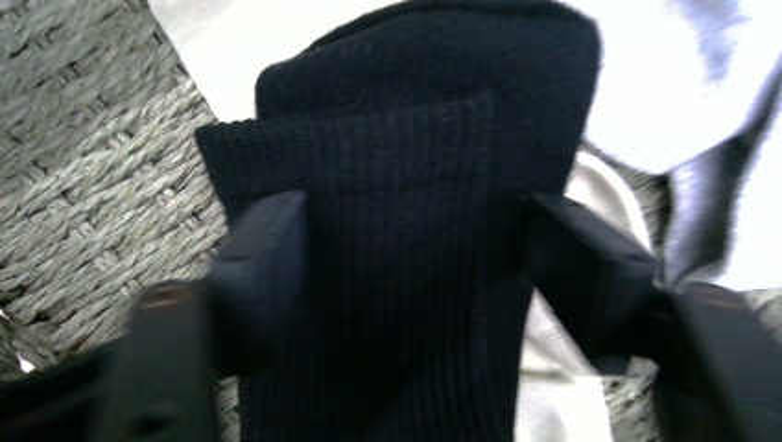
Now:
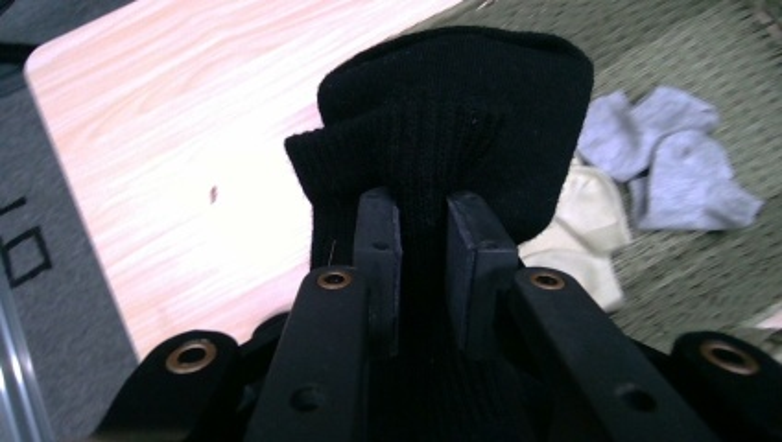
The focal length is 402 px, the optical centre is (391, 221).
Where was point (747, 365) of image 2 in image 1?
on the gripper
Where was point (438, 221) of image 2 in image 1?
moved
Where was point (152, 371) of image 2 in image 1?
on the gripper
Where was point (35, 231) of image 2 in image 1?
out of view
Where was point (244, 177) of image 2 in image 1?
out of view
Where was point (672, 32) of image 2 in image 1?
out of view
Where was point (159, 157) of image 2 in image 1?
out of view
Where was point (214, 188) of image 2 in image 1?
out of view
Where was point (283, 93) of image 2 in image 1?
out of view
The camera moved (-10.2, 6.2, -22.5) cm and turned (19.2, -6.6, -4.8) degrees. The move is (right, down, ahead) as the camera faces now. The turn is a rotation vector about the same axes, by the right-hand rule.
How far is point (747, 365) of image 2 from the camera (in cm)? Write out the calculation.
Match in image 1: it moves with the camera, so can't triangulate
Estimated depth ≈ 5.9 cm
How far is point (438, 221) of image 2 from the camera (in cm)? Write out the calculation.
Match in image 1: it moved, so can't triangulate
Estimated depth ≈ 10.7 cm
